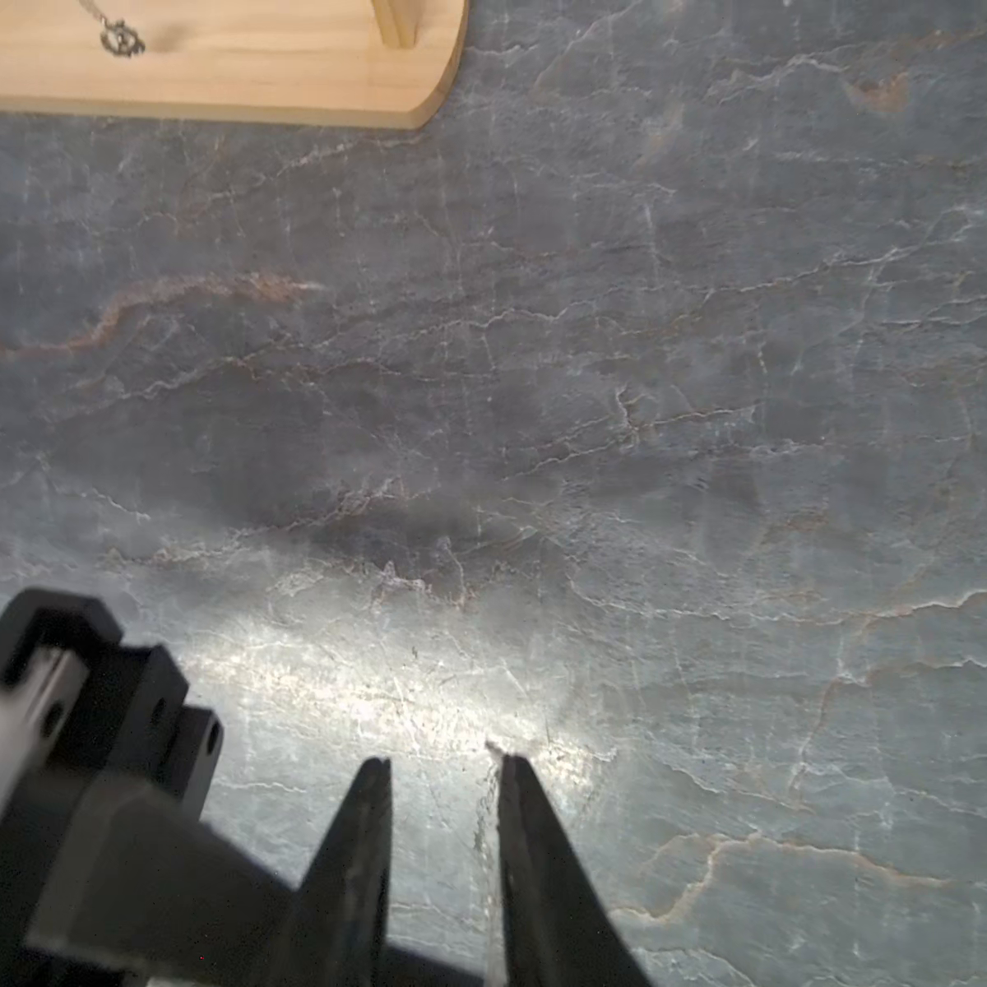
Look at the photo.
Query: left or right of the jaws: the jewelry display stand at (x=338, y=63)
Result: left
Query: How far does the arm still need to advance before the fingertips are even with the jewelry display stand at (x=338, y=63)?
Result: The jewelry display stand at (x=338, y=63) is 20.0 cm ahead.
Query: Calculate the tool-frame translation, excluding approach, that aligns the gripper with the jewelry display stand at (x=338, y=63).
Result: To center the jewelry display stand at (x=338, y=63) on the tool axis, the gripper moves 4.2 cm to the left and 12.7 cm up.
